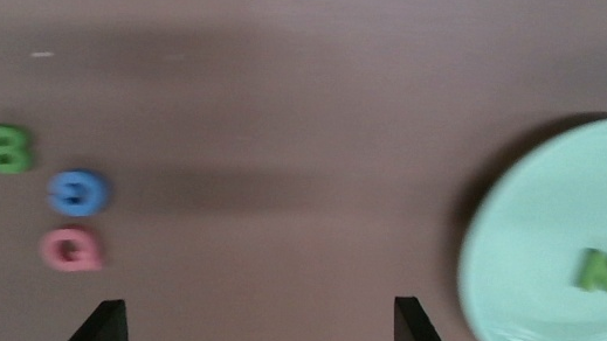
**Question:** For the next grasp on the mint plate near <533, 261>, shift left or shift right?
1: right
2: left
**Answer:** 1: right

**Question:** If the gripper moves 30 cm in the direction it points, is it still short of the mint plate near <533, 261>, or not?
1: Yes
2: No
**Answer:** 2: No

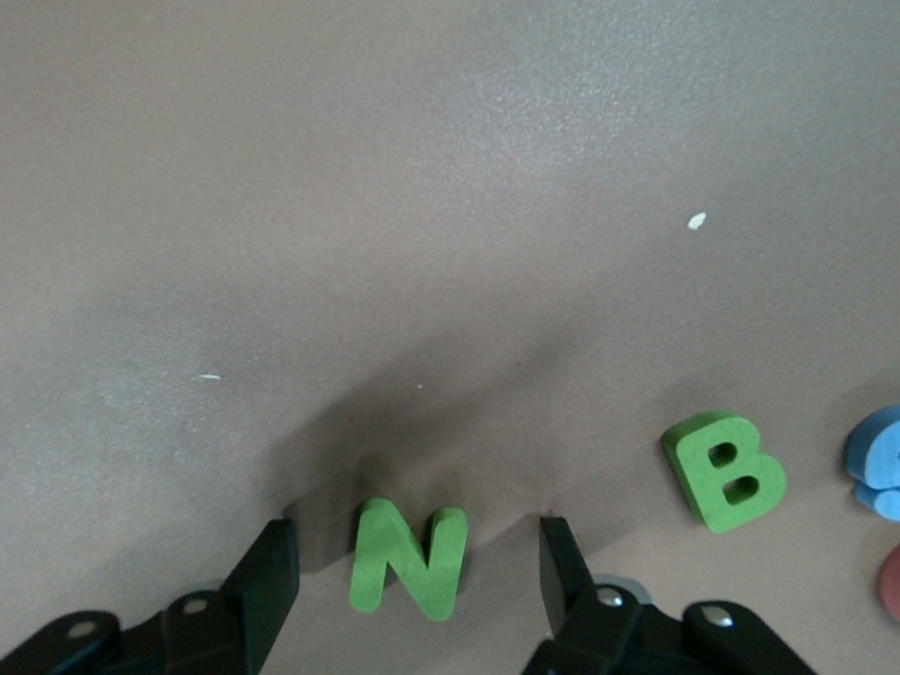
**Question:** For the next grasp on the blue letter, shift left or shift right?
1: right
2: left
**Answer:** 1: right

